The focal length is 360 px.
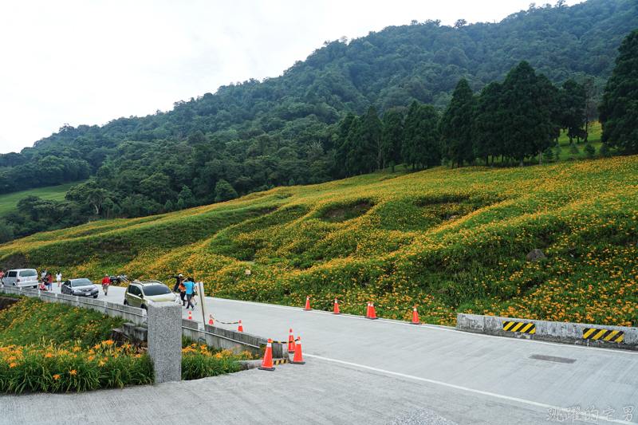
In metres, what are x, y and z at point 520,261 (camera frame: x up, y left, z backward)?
(-2.11, -8.74, -15.62)

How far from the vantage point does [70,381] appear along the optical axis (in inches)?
215

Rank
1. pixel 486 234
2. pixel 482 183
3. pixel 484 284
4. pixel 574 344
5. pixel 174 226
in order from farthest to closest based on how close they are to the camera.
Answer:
pixel 174 226
pixel 482 183
pixel 486 234
pixel 484 284
pixel 574 344

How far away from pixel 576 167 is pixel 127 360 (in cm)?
3601

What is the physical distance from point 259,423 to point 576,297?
12352mm

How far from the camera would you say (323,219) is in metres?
30.8

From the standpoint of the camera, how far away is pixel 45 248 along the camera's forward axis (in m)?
38.8

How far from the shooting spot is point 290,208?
3616 centimetres

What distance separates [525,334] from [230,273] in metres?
18.0

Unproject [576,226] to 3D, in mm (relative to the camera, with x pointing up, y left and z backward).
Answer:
(-622, -11832, -16500)

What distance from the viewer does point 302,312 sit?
1555cm

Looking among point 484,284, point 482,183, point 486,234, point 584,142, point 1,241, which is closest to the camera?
point 484,284

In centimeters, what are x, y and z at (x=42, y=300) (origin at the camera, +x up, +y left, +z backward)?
(-564, 1776, -2312)

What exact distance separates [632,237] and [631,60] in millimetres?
27956

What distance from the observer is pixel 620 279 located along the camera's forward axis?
12.9 meters

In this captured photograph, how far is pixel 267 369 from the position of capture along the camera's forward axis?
7707 millimetres

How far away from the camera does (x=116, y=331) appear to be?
1468 centimetres

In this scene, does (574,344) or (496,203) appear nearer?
(574,344)

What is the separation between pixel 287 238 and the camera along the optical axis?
28.0 meters

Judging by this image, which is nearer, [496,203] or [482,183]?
[496,203]

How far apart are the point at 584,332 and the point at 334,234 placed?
680 inches

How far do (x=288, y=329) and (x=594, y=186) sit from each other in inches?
886

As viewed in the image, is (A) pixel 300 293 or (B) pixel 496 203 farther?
(B) pixel 496 203
